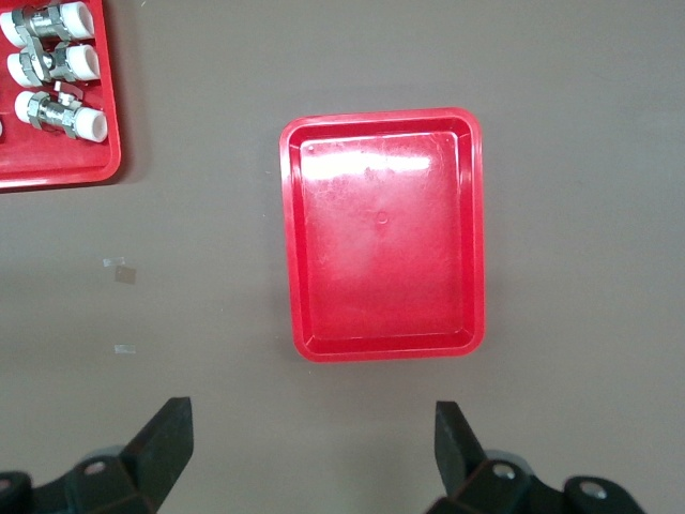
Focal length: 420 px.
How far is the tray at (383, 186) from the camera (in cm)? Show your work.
Physical size ≈ 32.8 cm
Edges: (379, 112), (390, 358)
Size in pixels = sqrt((390 - 379)^2 + (358 - 112)^2) = 246 px
Distance = focal length * physical size / size in pixels = 420 * 32.8 / 246 = 56.0 cm
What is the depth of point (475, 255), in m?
0.552
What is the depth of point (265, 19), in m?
0.549
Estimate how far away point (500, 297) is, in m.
0.587
